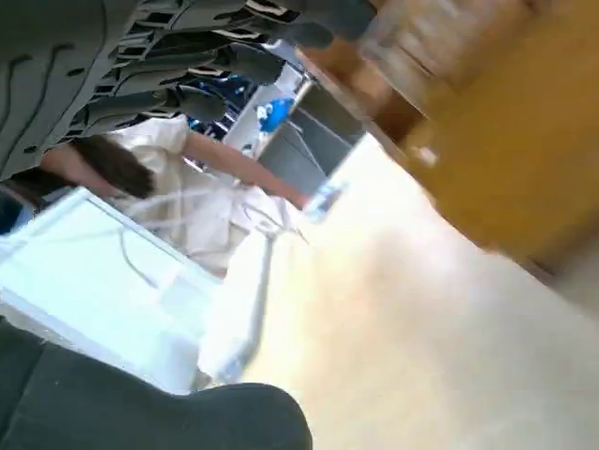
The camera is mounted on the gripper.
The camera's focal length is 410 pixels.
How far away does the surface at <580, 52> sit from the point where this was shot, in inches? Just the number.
4.4
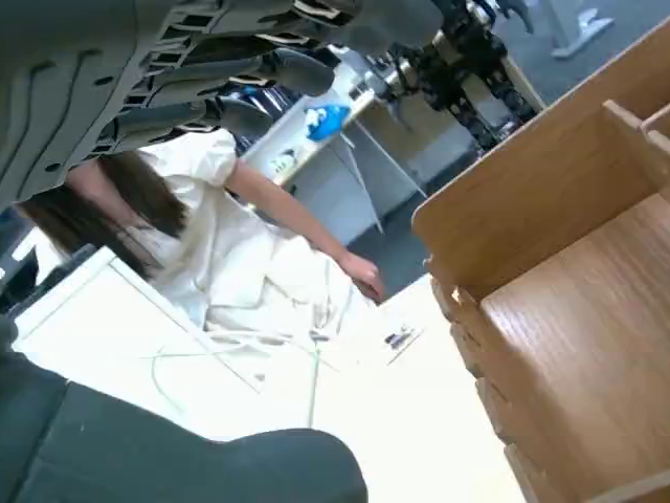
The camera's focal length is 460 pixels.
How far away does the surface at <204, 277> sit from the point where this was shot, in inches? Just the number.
35.0
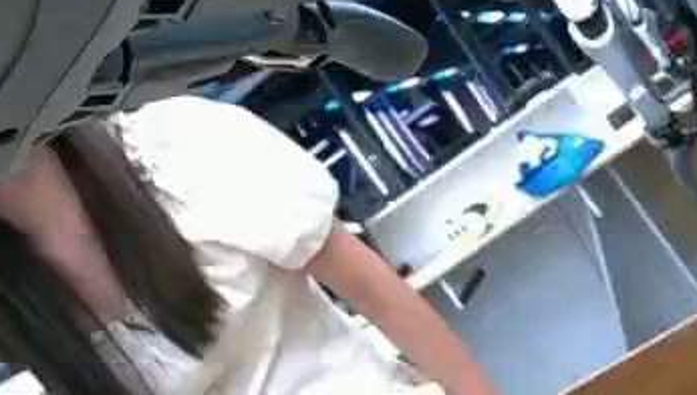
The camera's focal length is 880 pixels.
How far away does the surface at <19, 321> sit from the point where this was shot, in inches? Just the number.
33.9
